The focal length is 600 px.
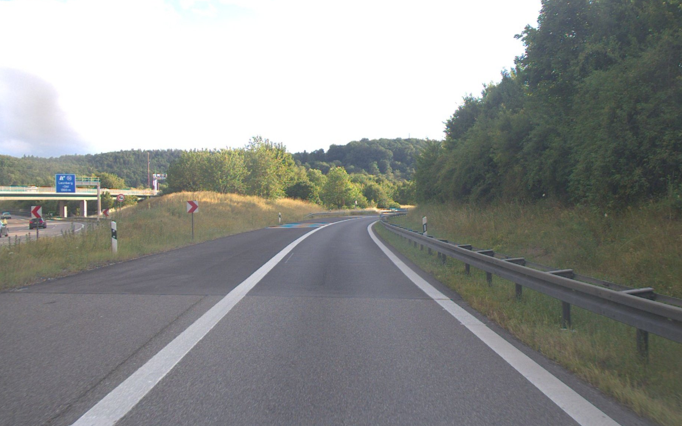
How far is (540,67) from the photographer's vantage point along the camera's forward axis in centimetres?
2353

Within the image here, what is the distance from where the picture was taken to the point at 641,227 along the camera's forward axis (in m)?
14.2

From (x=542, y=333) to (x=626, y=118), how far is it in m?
11.5

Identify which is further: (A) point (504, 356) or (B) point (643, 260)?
(B) point (643, 260)

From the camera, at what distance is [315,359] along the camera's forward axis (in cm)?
615

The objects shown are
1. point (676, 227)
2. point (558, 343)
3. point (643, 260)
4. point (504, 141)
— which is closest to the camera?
point (558, 343)

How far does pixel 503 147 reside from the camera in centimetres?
2485

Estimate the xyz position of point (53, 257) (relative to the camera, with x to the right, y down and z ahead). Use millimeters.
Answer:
(-7318, 1077, 15325)

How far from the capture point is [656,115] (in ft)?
53.7

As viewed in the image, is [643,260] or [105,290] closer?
[105,290]

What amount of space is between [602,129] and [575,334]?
11654 mm

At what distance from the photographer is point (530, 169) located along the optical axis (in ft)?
69.9

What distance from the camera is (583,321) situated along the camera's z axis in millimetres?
8017

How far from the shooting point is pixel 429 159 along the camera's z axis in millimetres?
59563

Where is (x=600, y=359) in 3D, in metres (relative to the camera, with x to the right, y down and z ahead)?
(2.69, 1.45, 6.21)

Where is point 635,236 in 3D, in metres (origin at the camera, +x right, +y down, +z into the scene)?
(6.60, 0.51, 13.35)

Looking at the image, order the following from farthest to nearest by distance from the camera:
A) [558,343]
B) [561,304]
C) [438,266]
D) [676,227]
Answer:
[438,266] > [676,227] > [561,304] > [558,343]

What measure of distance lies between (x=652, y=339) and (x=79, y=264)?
1244 centimetres

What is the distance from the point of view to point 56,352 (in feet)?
21.0

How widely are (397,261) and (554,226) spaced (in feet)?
16.1

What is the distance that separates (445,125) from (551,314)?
47.4 m

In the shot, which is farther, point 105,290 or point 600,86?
point 600,86

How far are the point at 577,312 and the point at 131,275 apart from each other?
30.9ft
